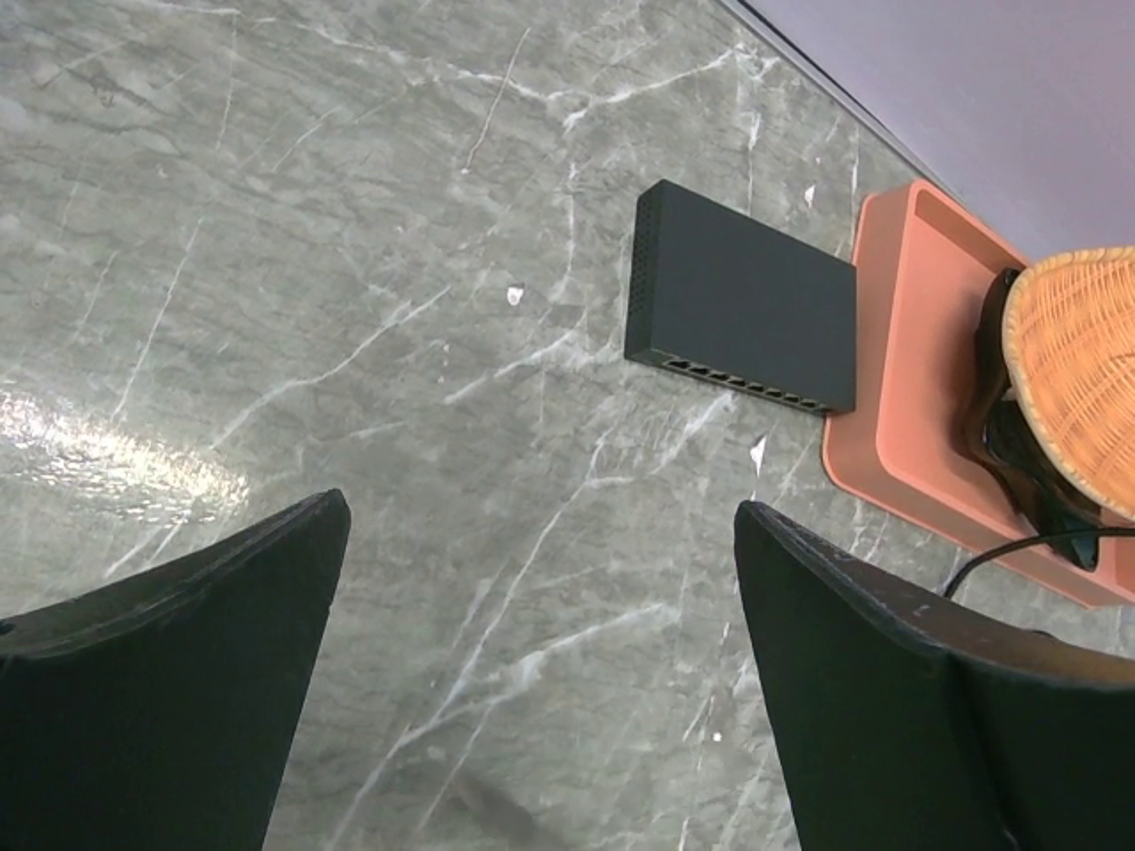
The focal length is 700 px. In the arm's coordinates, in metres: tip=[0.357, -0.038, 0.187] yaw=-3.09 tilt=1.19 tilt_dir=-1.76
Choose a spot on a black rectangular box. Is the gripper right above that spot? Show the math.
Black rectangular box: pixel (738, 305)
Spot straight below the gripper: (346, 552)
Error right in the picture ≈ 0.199 m
Error up in the picture ≈ 0.146 m
Picture right, in the arm's axes = (cos(yaw), sin(yaw)) = (cos(-3.09), sin(-3.09)) = (-0.999, -0.052)
Picture up, in the arm's axes = (-sin(yaw), cos(yaw)) = (0.052, -0.999)
Move = error right * picture right + error up * picture up = 0.199 * (-0.999, -0.052) + 0.146 * (0.052, -0.999) = (-0.191, -0.156) m
Goal = tip + move = (0.357, -0.038) + (-0.191, -0.156) = (0.166, -0.194) m
Distance to move = sqrt((-0.191)^2 + (-0.156)^2) = 0.247 m
Lined up (within 0.02 m)? 0.247 >= 0.02, so no
